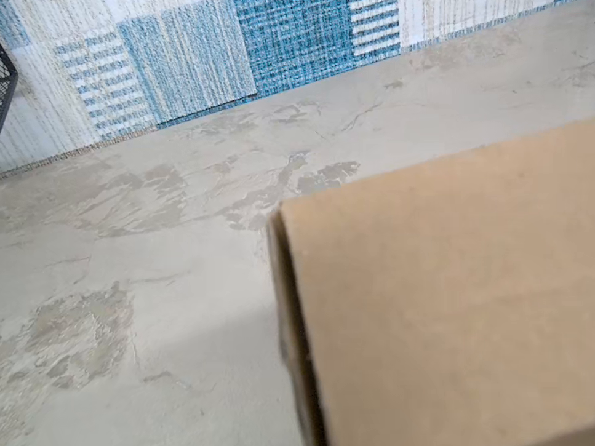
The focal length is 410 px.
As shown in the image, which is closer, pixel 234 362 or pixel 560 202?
pixel 560 202

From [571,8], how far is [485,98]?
0.924 ft

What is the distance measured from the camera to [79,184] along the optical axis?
444 mm

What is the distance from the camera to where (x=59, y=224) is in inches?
15.69

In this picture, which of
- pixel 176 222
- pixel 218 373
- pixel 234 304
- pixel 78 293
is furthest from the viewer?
pixel 176 222

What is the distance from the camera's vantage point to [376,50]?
1.820ft

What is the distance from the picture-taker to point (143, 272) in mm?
329

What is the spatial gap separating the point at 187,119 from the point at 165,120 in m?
0.03

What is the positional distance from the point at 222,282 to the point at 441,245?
0.26 m

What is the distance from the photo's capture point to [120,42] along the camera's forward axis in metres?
0.47

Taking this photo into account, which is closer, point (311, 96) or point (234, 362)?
point (234, 362)

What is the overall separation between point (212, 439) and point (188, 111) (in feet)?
1.30

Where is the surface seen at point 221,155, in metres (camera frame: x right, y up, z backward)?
(-0.074, 0.063, -0.433)

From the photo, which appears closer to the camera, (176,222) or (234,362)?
(234,362)

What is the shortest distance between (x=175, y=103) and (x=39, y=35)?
138mm

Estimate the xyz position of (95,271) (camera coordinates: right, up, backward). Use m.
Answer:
(-0.156, -0.036, -0.342)

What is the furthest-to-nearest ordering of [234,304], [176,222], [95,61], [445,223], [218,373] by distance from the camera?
[95,61], [176,222], [234,304], [218,373], [445,223]

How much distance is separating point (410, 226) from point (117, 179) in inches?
16.70

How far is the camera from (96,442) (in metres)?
0.24

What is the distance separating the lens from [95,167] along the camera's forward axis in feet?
1.52

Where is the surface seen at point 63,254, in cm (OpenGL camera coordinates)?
(-19.2, -2.5, -36.7)

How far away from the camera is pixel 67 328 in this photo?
0.30 meters

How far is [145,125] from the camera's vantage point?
0.52 metres
